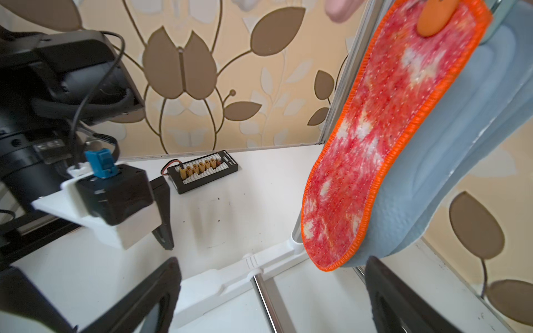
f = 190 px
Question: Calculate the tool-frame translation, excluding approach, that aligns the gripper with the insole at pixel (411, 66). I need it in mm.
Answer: 86 millimetres to the right; 86 millimetres up

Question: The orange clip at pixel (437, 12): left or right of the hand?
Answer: right

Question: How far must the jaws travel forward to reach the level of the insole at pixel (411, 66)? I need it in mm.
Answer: 66 millimetres

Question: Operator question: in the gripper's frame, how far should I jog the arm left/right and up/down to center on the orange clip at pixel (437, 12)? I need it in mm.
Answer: 90 millimetres to the right; 111 millimetres up

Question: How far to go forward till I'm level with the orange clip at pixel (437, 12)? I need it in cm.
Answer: 6.4 centimetres

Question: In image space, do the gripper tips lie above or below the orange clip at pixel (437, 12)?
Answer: below

